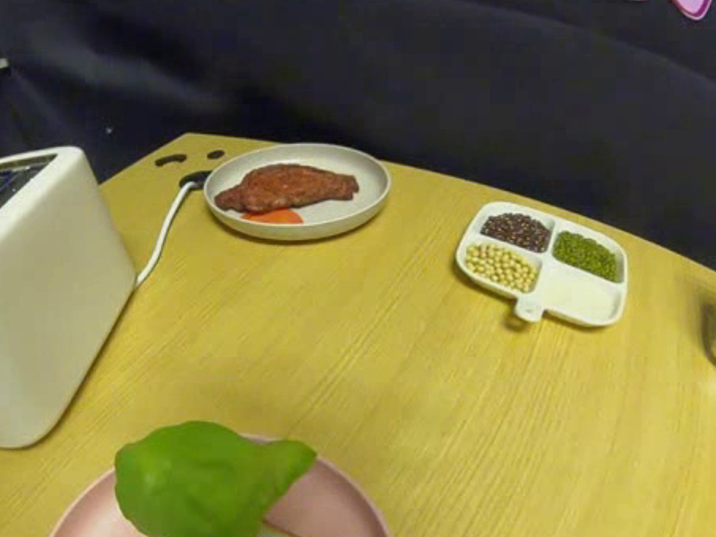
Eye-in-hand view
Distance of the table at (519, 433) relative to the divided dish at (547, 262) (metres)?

0.196 m

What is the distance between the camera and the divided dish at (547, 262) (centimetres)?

45.9 cm

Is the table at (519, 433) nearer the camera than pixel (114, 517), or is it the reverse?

pixel (114, 517)

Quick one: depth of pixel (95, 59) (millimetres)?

771 mm

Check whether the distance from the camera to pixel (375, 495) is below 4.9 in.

nope

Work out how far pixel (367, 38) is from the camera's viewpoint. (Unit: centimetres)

59.8 cm

